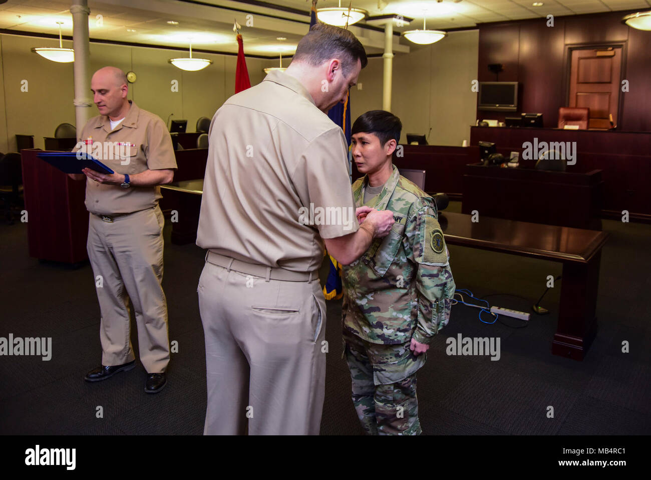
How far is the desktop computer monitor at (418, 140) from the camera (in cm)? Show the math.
Opposite edges: (406, 139), (427, 140)
Actual size ~ 39.4 cm
Size in pixels = sqrt((427 - 406)**2 + (140 - 139)**2) = 21 px
Focal length ~ 540 px
Depth = focal length * actual size / size in pixels = 540 * 39.4 / 21 = 1013.1 cm
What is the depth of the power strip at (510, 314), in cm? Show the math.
Opposite edges: (490, 309), (529, 317)
Actual size ~ 30.0 cm
Size in pixels = sqrt((529 - 490)**2 + (317 - 309)**2) = 40 px
Depth = focal length * actual size / size in pixels = 540 * 30.0 / 40 = 405.0 cm
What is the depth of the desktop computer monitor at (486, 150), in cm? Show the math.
Opposite edges: (485, 141), (485, 161)
Actual size ~ 27.7 cm
Size in pixels = 161 - 141 = 20 px
Depth = focal length * actual size / size in pixels = 540 * 27.7 / 20 = 747.9 cm
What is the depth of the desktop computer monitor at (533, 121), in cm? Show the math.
Opposite edges: (521, 120), (543, 120)
Actual size ~ 36.3 cm
Size in pixels = 543 - 521 = 22 px
Depth = focal length * actual size / size in pixels = 540 * 36.3 / 22 = 891.0 cm
